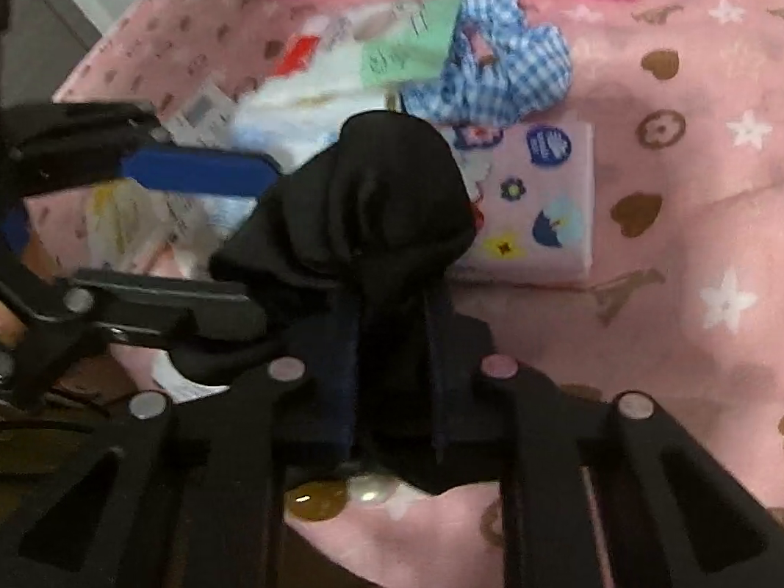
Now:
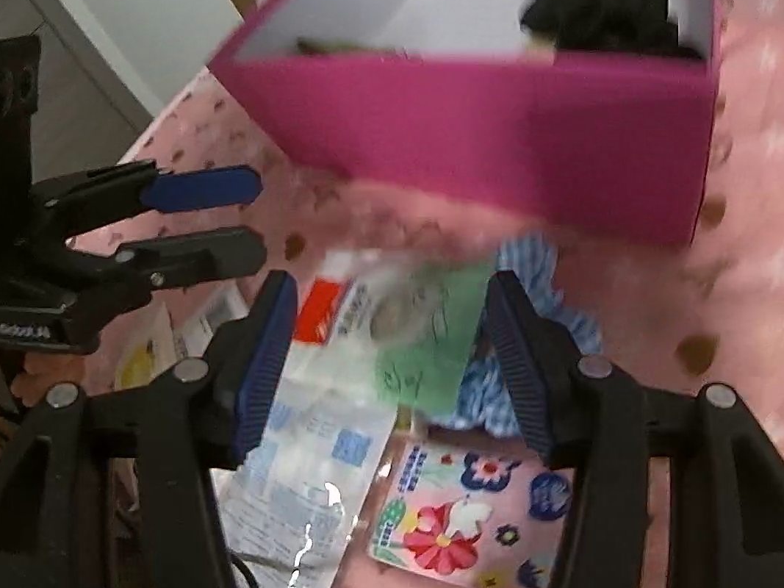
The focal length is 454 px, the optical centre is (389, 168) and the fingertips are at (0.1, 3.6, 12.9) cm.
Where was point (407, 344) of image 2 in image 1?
[391, 36]
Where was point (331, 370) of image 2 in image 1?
[315, 80]
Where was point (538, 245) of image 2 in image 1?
out of view
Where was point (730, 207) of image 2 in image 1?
out of view
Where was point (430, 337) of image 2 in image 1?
[411, 31]
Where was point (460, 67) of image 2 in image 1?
out of view
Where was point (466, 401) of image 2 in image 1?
[450, 91]
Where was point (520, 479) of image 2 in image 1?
[514, 134]
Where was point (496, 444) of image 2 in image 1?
[482, 121]
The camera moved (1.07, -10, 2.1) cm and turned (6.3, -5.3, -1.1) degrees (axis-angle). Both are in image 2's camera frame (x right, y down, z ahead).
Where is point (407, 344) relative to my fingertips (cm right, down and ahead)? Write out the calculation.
Same point in image 1: (391, 36)
Lens distortion: small
With the camera's turn undone = (391, 36) rotated by (-6.3, 5.3, 1.1) degrees = (435, 89)
Shift in y = 89 − 344 = -255 px
Pixels from centre = 89 − 168 = -79 px
Depth = (focal length × move down − pixels from centre × move ahead) ÷ shift = (454 × (-10) − (-79) × 2.1) ÷ (-255) = (-4540 − (-165.9)) ÷ (-255) = -4374.1 ÷ (-255) = 17.2 cm
Right of the camera ≈ 0.7 cm
Down from the camera ≈ 7.0 cm
Offset = (right, down, depth) − fingertips = (0.7, 7.0, 17.2) − (0.1, 3.6, 12.9) = (0.6, 3.4, 4.3) cm
Between the fingers? no
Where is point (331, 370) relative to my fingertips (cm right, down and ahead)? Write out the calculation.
Same point in image 1: (315, 80)
Lens distortion: too large to triangulate
Depth ≈ 17.4 cm
Right of the camera ≈ -2.4 cm
Down from the camera ≈ 8.4 cm
Offset = (right, down, depth) − fingertips = (-2.4, 8.4, 17.4) − (0.1, 3.6, 12.9) = (-2.5, 4.8, 4.5) cm
Between the fingers? no
